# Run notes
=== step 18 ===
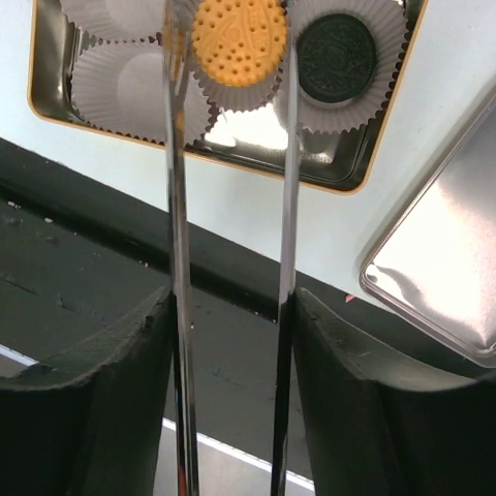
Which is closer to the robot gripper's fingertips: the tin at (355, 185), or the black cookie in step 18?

tin

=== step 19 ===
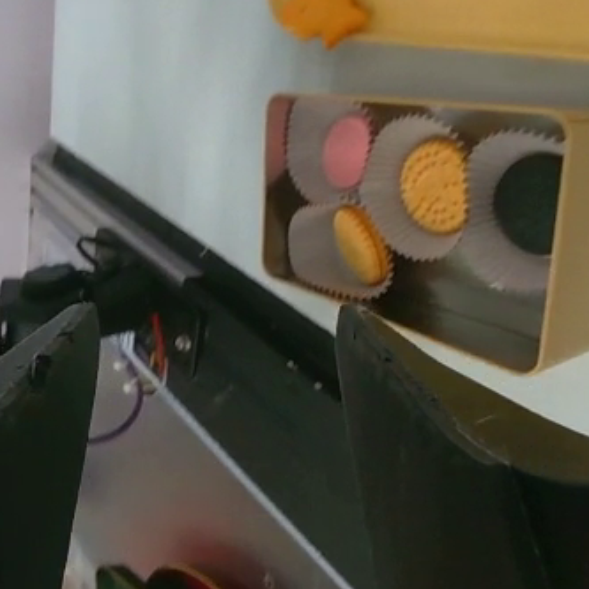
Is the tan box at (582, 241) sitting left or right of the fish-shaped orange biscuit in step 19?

right

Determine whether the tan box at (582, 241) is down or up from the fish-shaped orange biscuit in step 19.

down

